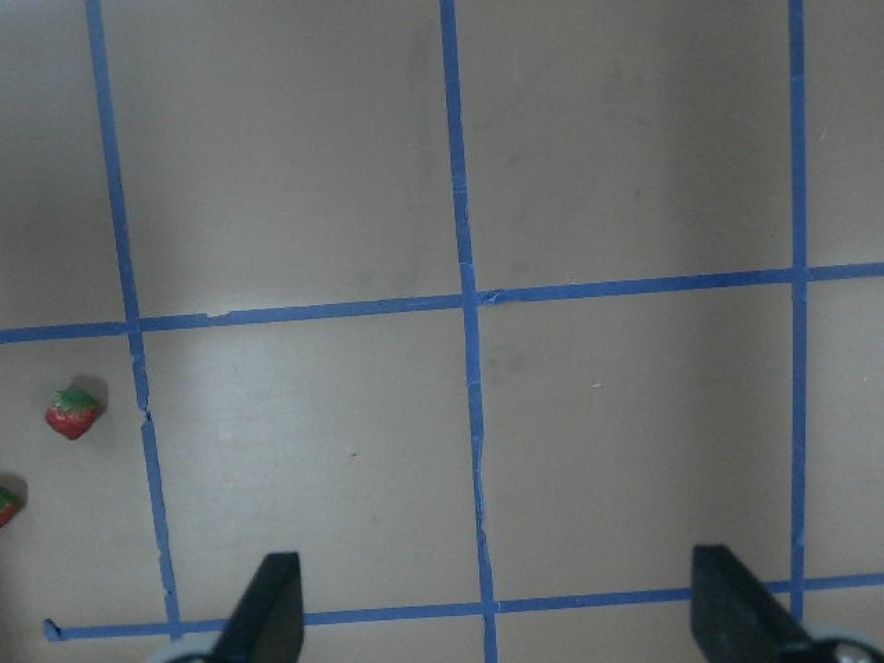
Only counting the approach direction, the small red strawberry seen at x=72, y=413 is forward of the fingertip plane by 0.281 metres.
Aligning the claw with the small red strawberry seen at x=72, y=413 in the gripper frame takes 0.274 metres to the left and 0.028 metres down.
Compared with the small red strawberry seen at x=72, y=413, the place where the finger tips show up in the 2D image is lower.
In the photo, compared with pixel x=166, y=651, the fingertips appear higher.
